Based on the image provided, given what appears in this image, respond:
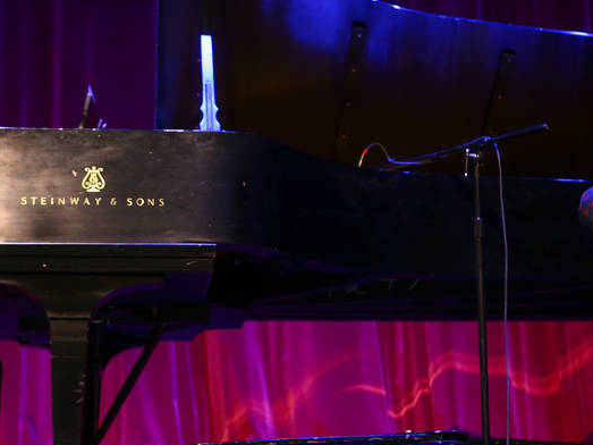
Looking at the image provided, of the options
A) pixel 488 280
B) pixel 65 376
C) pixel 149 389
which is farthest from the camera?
pixel 149 389

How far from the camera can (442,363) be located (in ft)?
16.3

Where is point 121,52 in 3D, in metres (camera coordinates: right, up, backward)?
(-0.83, 0.80, -5.09)

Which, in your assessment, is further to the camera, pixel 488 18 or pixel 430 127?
pixel 488 18

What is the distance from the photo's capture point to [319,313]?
376 centimetres

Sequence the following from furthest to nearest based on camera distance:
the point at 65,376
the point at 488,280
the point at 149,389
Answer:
the point at 149,389
the point at 488,280
the point at 65,376

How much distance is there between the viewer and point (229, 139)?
2621 millimetres

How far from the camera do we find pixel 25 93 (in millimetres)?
5009

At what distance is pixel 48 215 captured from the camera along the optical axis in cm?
258

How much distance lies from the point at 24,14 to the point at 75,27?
9.6 inches

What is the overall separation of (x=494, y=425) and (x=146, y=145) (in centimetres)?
283

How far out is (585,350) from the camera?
198 inches

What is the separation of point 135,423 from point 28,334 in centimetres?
163

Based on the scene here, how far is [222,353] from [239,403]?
232 mm

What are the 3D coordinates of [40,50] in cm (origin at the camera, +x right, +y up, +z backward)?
(-121, 81, -507)

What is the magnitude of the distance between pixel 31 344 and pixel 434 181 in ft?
4.55

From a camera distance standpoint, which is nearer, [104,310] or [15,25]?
[104,310]

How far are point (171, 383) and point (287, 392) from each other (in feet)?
1.70

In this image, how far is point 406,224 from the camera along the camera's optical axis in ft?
10.0

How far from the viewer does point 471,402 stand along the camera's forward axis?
195 inches

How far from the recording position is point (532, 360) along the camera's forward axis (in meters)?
5.01

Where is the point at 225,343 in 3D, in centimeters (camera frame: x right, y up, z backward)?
(-32, -54, -490)

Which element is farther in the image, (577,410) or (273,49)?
(577,410)
